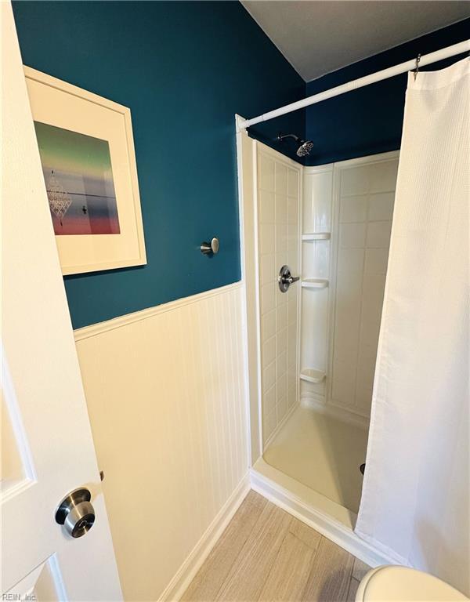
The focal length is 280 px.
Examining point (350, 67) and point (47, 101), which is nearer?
point (47, 101)

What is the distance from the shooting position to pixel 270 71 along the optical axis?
4.78 ft

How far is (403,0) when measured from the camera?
1221 mm

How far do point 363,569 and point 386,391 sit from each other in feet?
2.86

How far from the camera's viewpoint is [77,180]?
2.31ft

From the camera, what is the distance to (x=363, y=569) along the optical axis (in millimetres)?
1235

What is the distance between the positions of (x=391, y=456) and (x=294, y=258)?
4.16 feet

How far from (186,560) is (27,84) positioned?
174cm

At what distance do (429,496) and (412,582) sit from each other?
1.00 ft

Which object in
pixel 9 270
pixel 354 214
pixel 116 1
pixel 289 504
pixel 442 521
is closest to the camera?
pixel 9 270

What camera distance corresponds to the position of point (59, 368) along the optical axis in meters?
0.48

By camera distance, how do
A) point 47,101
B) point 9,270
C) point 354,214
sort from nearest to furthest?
point 9,270 → point 47,101 → point 354,214

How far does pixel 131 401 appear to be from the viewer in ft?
2.94

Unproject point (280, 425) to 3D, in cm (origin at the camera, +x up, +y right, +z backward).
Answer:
(-92, 33, -203)

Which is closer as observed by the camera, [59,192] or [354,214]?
[59,192]

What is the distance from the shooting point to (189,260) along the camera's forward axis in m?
1.06

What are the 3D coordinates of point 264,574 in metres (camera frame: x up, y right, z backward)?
(-1.23, 0.13, -1.24)

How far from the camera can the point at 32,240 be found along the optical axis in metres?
0.43

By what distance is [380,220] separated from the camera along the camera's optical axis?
1742 millimetres

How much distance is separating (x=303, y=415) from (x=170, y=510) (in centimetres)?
137

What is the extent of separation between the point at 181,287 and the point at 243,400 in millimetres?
807

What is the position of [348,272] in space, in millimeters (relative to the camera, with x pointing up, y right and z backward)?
(201, 800, -1932)

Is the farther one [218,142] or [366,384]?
[366,384]
